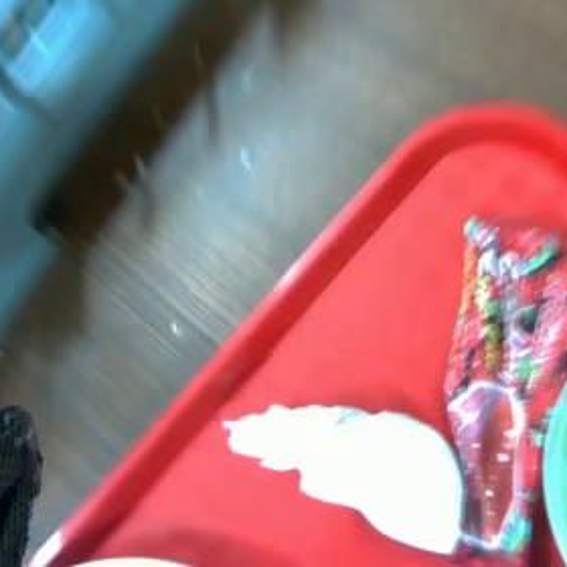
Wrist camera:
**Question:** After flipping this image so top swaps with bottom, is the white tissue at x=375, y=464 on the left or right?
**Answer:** right

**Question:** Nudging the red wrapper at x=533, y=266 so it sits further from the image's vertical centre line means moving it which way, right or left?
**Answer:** right

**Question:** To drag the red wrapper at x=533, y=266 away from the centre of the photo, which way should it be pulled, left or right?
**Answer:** right

